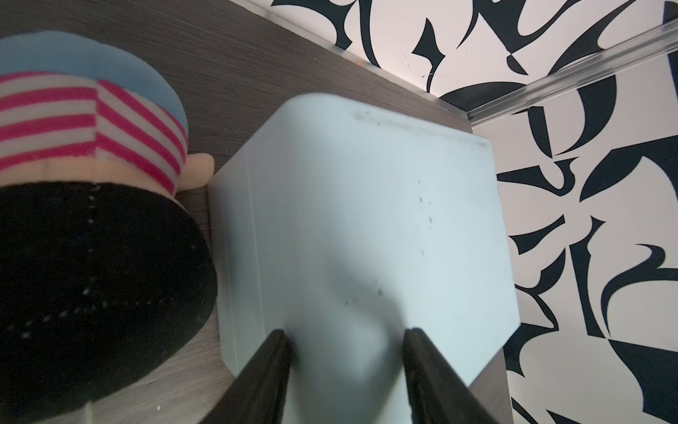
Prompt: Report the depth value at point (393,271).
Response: 0.099 metres

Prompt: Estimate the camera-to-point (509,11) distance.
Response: 0.344 metres

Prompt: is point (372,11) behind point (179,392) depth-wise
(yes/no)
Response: yes

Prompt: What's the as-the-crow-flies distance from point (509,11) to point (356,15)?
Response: 0.225 metres

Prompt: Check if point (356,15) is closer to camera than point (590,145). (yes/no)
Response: yes

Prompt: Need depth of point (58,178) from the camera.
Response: 0.107 metres

